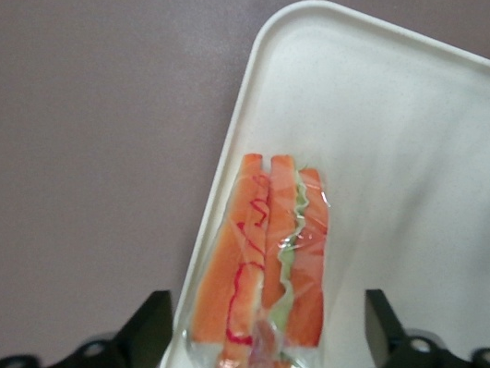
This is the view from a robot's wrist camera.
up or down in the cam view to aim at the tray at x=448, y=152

Up

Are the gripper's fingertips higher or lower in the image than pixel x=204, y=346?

Higher

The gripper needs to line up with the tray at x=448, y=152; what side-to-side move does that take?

Right: 100 millimetres

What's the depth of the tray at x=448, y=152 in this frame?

Roughly 207 millimetres

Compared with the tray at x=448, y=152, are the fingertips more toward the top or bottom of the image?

Bottom

